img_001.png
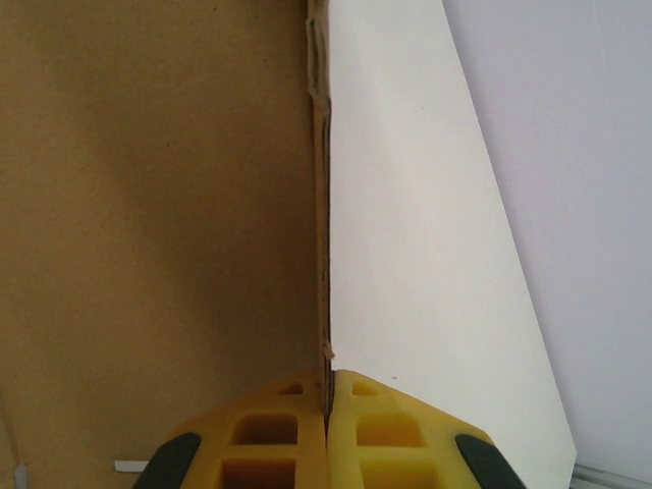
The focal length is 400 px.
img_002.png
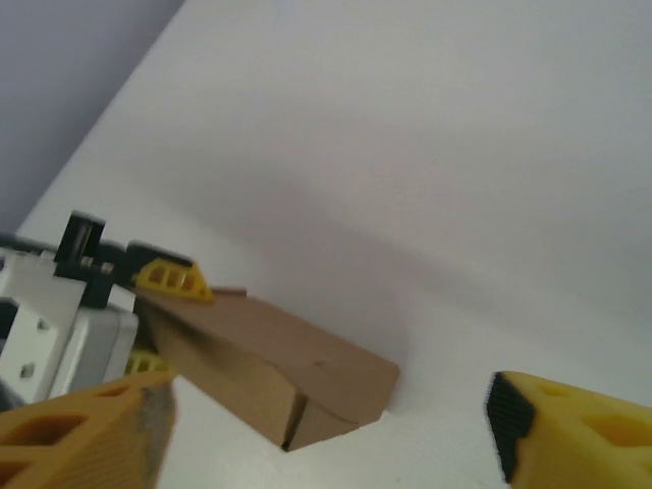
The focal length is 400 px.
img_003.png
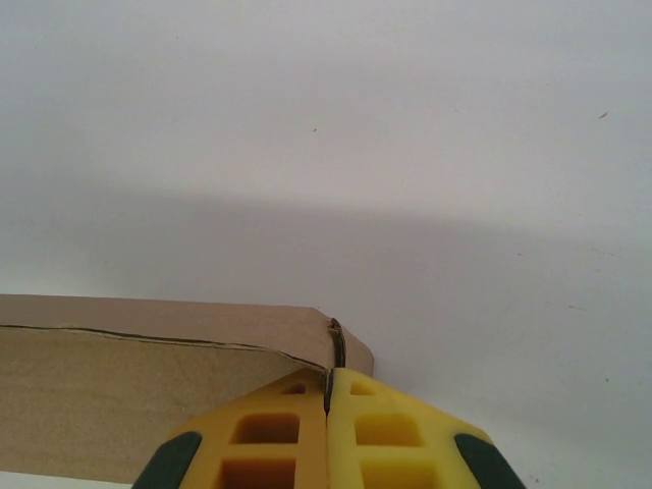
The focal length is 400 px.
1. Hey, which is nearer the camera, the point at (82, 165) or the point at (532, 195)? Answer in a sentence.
The nearer to the camera, of the point at (82, 165) and the point at (532, 195), is the point at (532, 195).
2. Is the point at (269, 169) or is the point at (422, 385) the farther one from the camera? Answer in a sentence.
Depth comparison of the point at (269, 169) and the point at (422, 385): the farther is the point at (269, 169).
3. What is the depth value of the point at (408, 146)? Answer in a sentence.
Looking through the camera, the point at (408, 146) is about 246 millimeters away.
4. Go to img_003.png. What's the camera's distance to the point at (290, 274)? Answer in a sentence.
From where the picture was taken, the point at (290, 274) is about 229 millimeters away.
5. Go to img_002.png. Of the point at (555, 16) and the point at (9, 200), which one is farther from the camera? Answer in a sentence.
Measured from the camera, the farther of the point at (9, 200) and the point at (555, 16) is the point at (9, 200).
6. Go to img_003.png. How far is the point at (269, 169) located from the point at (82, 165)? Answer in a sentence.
Between the point at (269, 169) and the point at (82, 165), the distance is 150 millimeters.
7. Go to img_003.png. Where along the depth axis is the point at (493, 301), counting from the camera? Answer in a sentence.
The image puts the point at (493, 301) at a depth of 201 millimeters.
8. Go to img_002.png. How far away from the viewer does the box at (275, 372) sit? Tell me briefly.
The box at (275, 372) sits 186 millimeters from the camera.
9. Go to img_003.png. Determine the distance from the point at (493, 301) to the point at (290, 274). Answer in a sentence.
The point at (493, 301) and the point at (290, 274) are 109 millimeters apart.
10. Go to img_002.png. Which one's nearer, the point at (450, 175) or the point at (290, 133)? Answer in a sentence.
Weighing the point at (450, 175) against the point at (290, 133) for camera distance, the nearer is the point at (450, 175).
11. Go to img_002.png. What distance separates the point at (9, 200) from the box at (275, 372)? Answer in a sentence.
In the real scene, the point at (9, 200) and the box at (275, 372) are separated by 734 millimeters, point to point.
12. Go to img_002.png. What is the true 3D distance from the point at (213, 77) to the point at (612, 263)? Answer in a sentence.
The distance of the point at (213, 77) from the point at (612, 263) is about 528 millimeters.
